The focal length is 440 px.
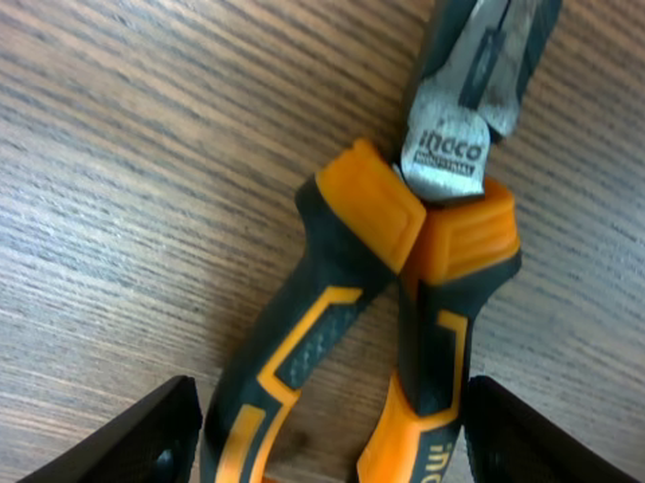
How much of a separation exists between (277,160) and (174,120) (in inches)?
0.84

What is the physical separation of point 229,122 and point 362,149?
1.13 inches

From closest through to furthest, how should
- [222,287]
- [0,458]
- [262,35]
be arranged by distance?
[262,35] < [222,287] < [0,458]

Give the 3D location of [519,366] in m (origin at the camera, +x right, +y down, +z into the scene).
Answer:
(0.052, 0.033, 0.112)

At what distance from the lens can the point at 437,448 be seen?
9.4 cm

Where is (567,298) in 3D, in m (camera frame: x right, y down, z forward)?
(0.060, 0.014, 0.104)

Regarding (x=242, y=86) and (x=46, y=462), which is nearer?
(x=242, y=86)

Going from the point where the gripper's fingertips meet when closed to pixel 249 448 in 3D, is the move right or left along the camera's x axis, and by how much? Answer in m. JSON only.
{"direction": "left", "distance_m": 0.018}

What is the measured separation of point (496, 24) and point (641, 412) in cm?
11.8

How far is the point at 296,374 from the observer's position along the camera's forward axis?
0.286 feet

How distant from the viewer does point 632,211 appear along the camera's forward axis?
0.310 ft

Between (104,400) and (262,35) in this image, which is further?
(104,400)

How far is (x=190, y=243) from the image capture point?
0.096 meters

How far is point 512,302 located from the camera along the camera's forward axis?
4.10 inches

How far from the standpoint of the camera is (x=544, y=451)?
6.1 cm

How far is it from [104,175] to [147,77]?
0.87 inches

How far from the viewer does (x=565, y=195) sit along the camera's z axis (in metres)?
0.093

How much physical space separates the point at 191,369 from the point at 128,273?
0.030 m

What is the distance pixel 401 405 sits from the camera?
9.4 cm

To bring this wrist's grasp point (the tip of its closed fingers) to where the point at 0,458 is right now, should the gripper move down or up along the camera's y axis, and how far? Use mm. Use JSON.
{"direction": "down", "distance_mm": 26}

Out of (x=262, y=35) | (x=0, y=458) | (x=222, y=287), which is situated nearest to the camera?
(x=262, y=35)

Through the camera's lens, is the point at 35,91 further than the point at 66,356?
No

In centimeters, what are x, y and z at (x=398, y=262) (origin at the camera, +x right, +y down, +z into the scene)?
(1.3, 0.4, 7.4)

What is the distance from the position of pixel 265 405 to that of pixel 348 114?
2.38 inches

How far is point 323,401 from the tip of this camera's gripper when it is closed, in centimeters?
2.2

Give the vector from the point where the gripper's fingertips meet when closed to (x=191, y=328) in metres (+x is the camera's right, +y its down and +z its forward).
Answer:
(-0.034, -0.013, 0.010)

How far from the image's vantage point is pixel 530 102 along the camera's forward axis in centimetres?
8.4
